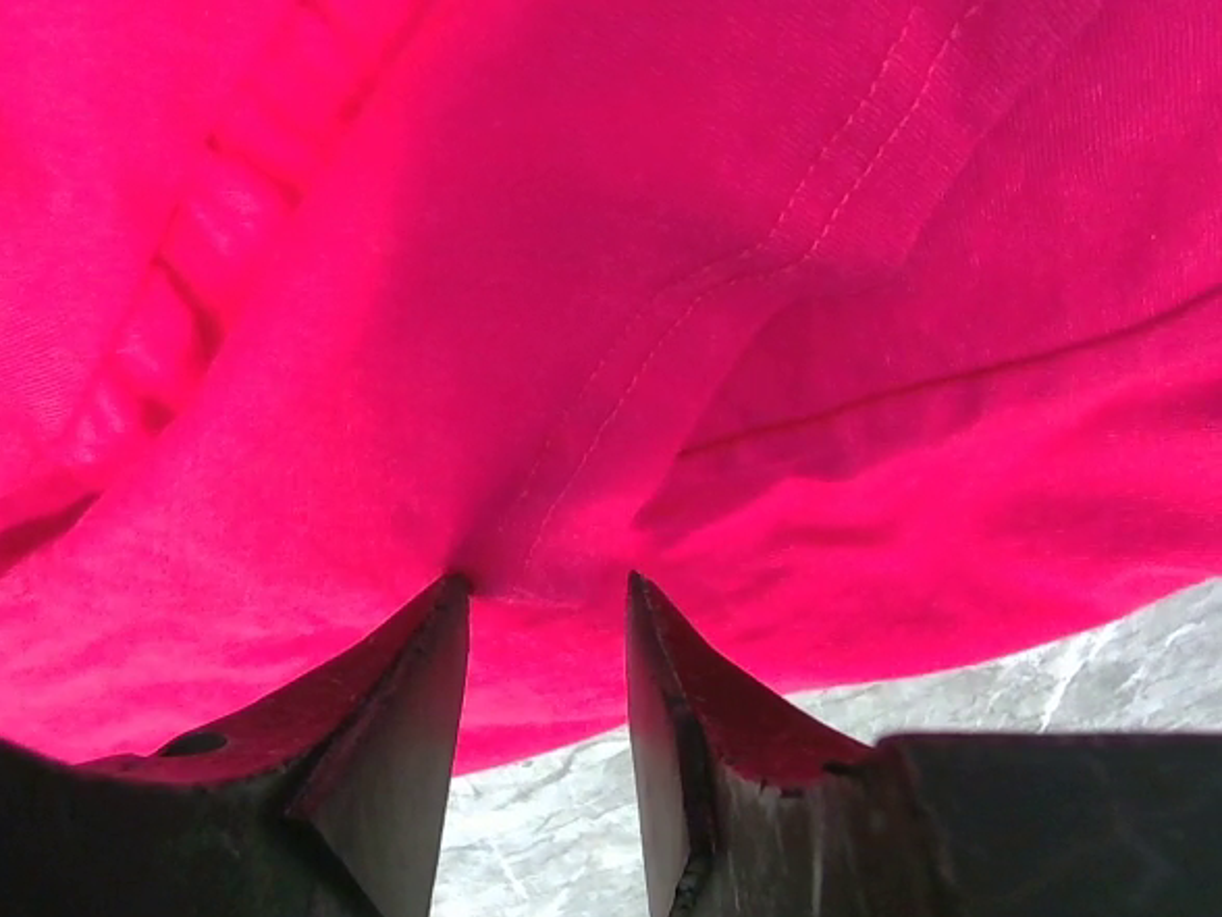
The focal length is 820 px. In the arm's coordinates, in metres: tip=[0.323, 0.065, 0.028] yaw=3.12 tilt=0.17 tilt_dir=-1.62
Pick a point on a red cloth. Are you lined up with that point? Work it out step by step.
Red cloth: pixel (803, 310)
Going straight down, the gripper lands at: (544, 587)
Gap right in the image: about 0.042 m
Gap up in the image: about 0.048 m
Image right, in the arm's axes = (cos(yaw), sin(yaw)) = (cos(3.12), sin(3.12)) = (-1.000, 0.022)
Image up, in the arm's axes = (-sin(yaw), cos(yaw)) = (-0.022, -1.000)
Move = gap right * image right + gap up * image up = 0.042 * (-1.000, 0.022) + 0.048 * (-0.022, -1.000) = (-0.043, -0.047) m
New position = tip + move = (0.323, 0.065) + (-0.043, -0.047) = (0.280, 0.018) m
Length of the move = sqrt((-0.043)^2 + (-0.047)^2) = 0.064 m
Lined up (within 0.02 m)? 0.064 >= 0.02, so no
